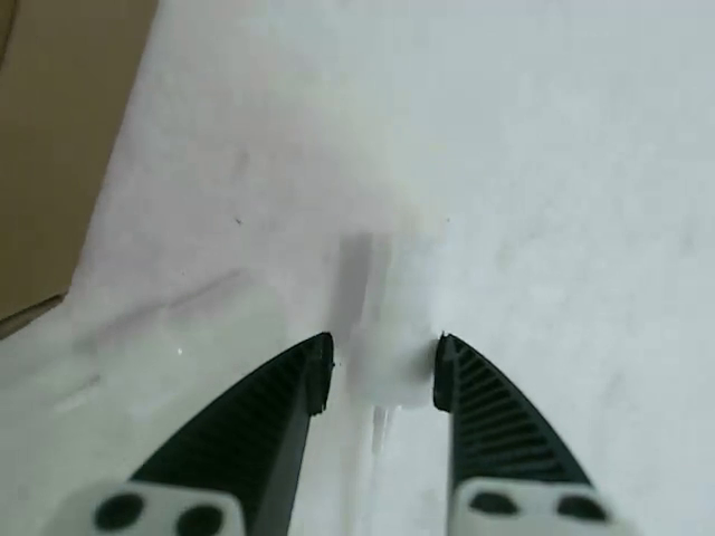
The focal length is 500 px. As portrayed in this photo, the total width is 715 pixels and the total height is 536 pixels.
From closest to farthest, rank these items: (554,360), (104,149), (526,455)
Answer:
(526,455) → (104,149) → (554,360)

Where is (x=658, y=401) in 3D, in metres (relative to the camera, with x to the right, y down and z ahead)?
(0.092, 0.042, 0.159)

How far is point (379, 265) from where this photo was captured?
0.143m

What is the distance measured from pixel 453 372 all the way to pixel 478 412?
0.016 meters

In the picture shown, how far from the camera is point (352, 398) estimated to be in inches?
5.91

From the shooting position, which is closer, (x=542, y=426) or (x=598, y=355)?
(x=542, y=426)

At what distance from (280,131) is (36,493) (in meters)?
0.128

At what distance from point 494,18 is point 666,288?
9.3cm

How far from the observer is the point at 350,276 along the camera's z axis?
0.143 meters

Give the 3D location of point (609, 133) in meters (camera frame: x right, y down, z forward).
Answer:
(0.068, -0.038, 0.142)

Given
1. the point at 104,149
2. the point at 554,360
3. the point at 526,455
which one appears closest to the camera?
the point at 526,455

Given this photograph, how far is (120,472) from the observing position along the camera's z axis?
0.488 ft

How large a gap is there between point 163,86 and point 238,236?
42 millimetres

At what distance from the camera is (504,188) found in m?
0.142

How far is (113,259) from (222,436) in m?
0.069

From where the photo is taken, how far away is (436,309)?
147 mm

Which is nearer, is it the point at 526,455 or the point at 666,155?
the point at 526,455

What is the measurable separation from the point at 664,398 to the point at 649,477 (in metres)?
0.028

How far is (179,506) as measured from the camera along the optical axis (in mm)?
74

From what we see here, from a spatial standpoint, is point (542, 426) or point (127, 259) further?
point (127, 259)

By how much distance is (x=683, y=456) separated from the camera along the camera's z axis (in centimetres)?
16.4

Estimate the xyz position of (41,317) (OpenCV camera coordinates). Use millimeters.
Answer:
(-89, 13, 138)

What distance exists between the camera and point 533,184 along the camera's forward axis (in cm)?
14.2
